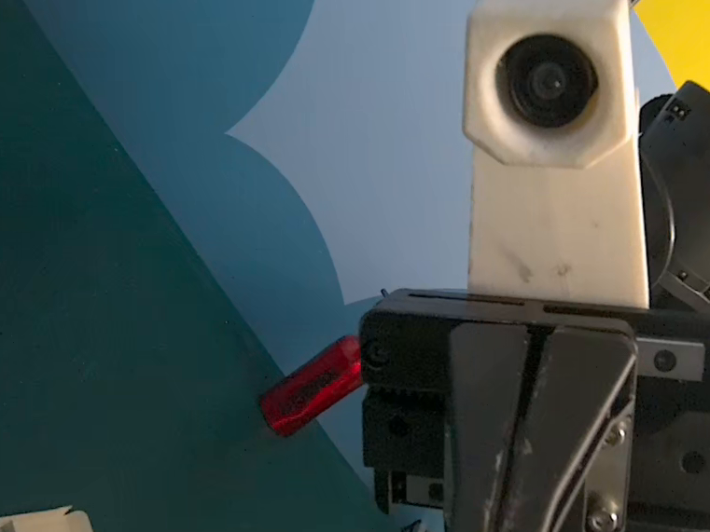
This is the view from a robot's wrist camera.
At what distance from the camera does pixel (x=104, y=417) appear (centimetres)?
47.3

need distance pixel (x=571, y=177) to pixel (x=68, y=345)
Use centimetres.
42.3

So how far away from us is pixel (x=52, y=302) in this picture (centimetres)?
49.8

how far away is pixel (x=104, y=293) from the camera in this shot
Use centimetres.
54.2

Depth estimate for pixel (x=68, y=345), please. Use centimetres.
48.6

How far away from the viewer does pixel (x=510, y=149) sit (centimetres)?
12.9

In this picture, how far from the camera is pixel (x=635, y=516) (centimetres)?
14.6

